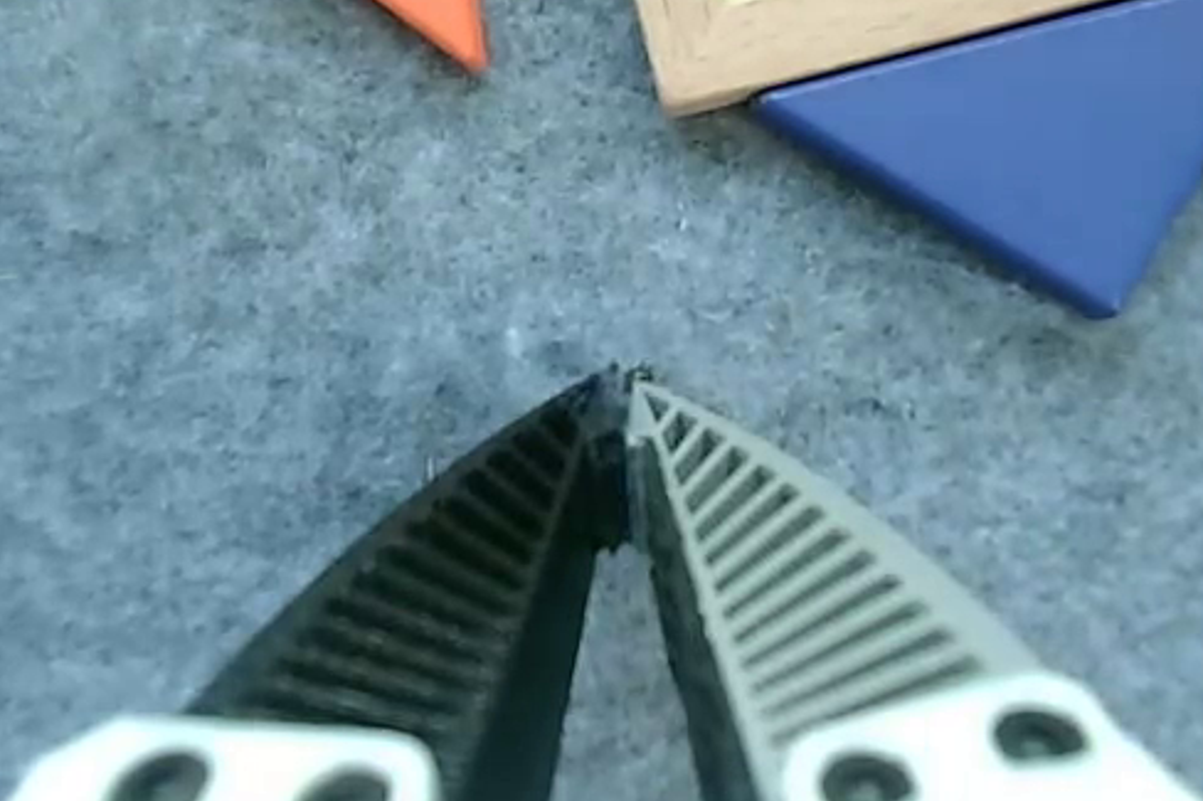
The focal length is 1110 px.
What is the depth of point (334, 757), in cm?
7.2
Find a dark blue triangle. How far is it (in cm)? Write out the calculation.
Location: (1058, 141)
Edges: (1035, 25), (1107, 315)
Apparent size = sqrt((1107 - 1035)^2 + (315 - 25)^2) = 299 px
Physical size ≈ 3.3 cm
Depth = focal length * physical size / apparent size = 1110 * 3.3 / 299 = 12.3 cm
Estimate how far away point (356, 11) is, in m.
0.14
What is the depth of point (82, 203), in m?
0.14
